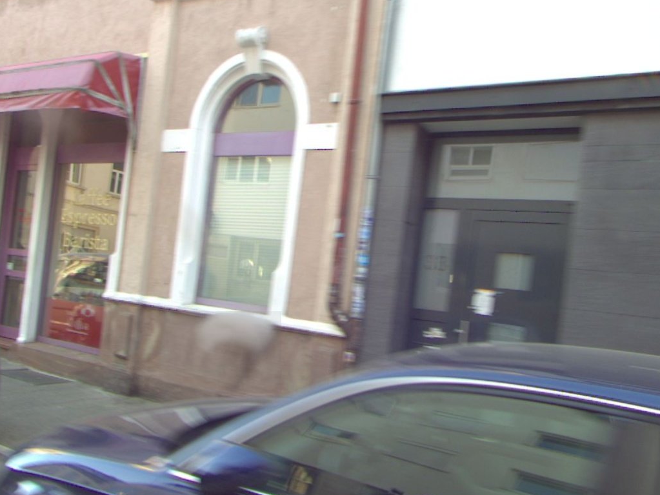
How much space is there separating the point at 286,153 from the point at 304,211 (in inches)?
31.5

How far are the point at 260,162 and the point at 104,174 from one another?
17.2 feet

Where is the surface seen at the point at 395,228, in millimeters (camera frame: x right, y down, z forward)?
(584, -154, 5706)

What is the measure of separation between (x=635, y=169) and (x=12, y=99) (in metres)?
6.82

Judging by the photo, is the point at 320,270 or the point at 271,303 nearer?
the point at 320,270

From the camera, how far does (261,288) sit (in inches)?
268

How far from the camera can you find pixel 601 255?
4.79 metres

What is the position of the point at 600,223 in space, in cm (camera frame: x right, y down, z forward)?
(203, -17, 480)

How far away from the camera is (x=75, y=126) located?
916cm

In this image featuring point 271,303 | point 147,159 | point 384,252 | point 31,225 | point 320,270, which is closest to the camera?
point 384,252

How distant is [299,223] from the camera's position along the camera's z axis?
6415mm

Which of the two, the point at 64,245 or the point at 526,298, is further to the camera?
the point at 64,245

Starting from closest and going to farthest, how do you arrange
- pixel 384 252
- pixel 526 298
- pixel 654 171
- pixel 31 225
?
pixel 654 171 < pixel 526 298 < pixel 384 252 < pixel 31 225

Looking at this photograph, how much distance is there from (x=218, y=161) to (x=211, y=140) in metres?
0.23

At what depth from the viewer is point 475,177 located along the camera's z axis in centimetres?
576

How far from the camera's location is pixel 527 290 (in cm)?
537

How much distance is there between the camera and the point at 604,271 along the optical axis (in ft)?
15.6

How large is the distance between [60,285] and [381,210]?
5415 mm

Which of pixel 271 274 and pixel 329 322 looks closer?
pixel 329 322

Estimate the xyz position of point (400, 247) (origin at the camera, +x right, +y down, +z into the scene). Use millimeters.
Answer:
(627, 7, 5670)

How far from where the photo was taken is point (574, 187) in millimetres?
5291

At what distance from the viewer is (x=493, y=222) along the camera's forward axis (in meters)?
5.57

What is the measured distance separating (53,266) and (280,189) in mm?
4007
